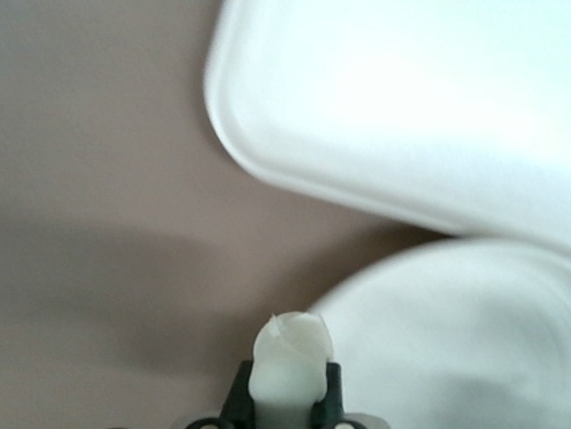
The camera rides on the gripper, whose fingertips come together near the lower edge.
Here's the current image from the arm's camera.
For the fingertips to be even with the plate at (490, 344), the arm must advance 3.3in.
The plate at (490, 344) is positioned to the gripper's right.
